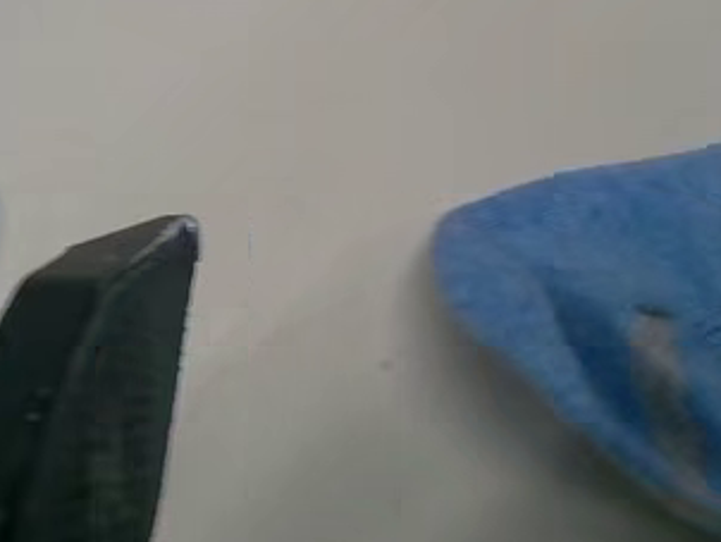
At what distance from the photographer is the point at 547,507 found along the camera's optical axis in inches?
5.65

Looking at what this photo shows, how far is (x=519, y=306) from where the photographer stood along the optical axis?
0.15 meters

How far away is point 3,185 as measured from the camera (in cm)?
17.8

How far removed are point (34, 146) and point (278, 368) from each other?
0.07 metres

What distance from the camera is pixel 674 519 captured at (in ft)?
0.47

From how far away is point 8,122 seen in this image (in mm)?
187

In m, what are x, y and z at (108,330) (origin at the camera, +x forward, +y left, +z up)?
(0.076, 0.020, -0.004)

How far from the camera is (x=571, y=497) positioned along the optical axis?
14.4cm

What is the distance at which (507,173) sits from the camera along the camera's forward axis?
7.17 inches

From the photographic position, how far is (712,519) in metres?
0.14

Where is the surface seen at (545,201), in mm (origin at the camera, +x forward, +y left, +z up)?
(169, -33, 13)

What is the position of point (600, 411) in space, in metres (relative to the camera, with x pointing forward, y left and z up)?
(0.144, -0.036, -0.021)

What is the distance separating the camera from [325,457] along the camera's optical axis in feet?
0.48

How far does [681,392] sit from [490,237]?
0.04 m
